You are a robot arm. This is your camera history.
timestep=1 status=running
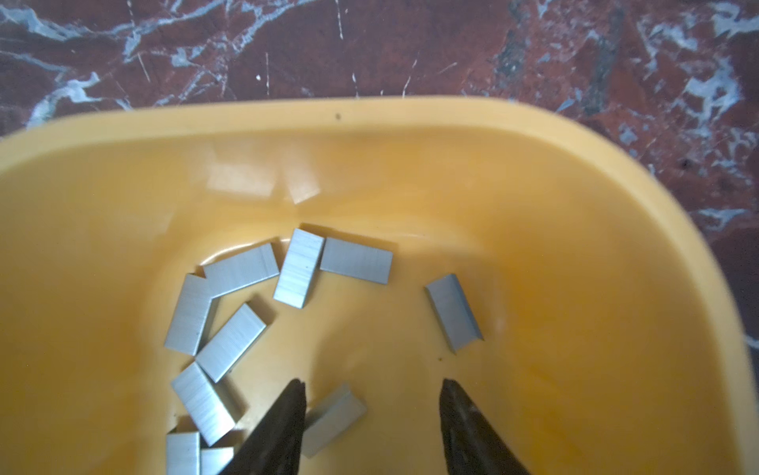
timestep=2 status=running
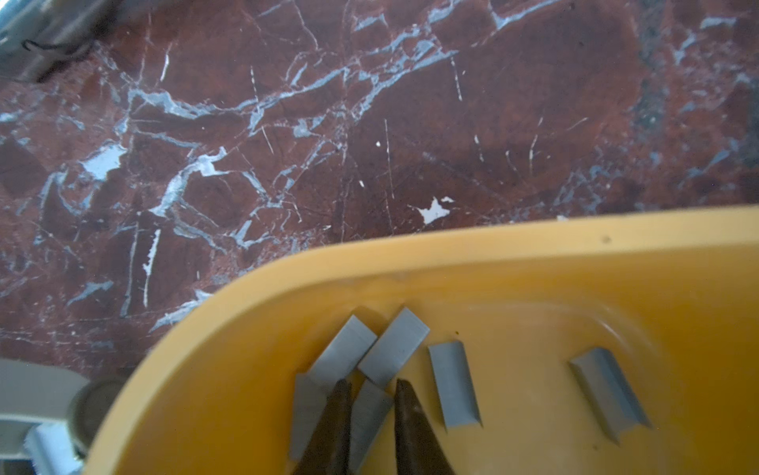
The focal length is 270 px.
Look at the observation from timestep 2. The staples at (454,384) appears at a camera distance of 9.8 centimetres.
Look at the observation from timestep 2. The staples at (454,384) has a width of 1.3 centimetres.
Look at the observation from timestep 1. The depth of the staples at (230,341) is 10.2 centimetres.
